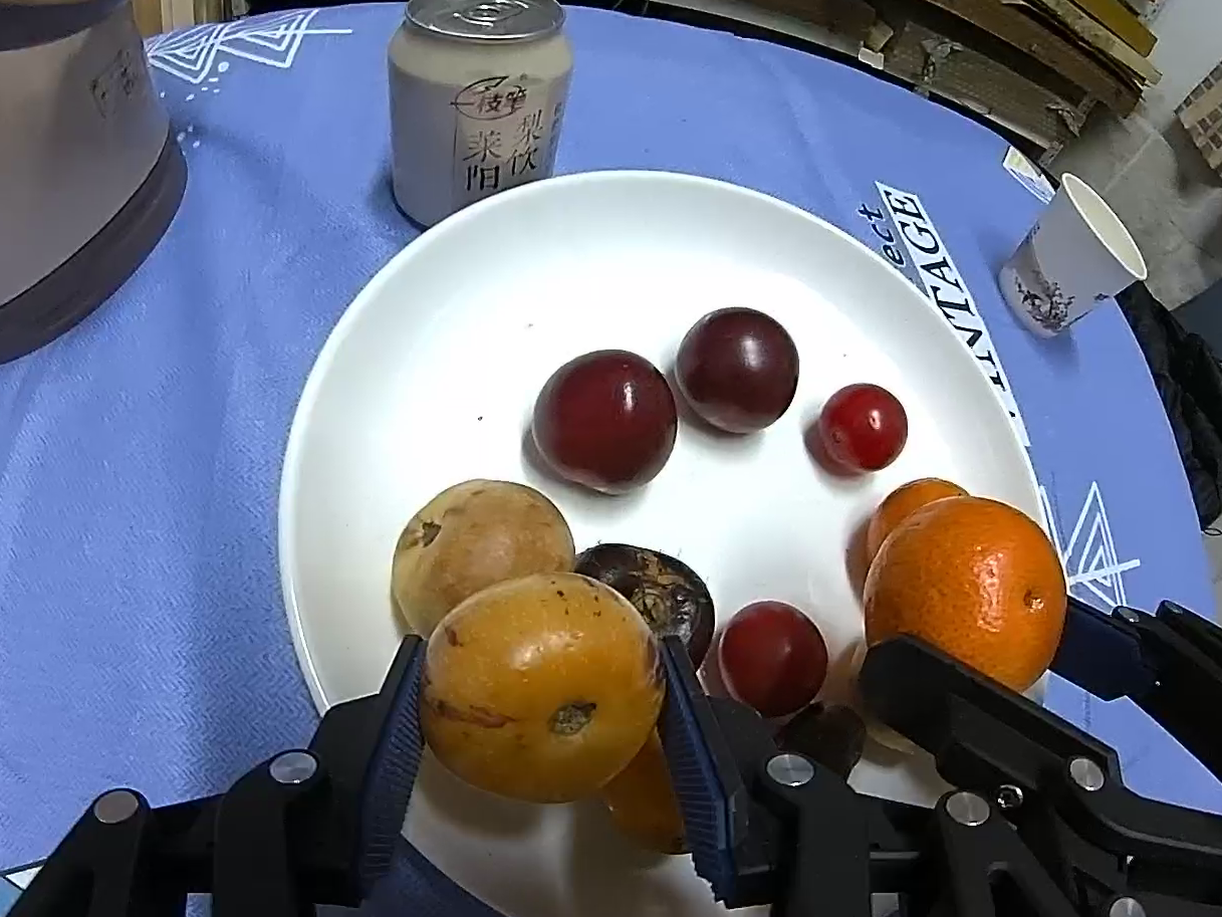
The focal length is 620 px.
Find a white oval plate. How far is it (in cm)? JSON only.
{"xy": [427, 380], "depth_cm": 18.4}
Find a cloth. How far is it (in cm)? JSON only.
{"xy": [19, 593], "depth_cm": 15.1}
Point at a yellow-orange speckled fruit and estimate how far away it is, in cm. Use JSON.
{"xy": [543, 688], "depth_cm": 9.3}
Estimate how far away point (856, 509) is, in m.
0.197
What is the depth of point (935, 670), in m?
0.088
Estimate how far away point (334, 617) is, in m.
0.141
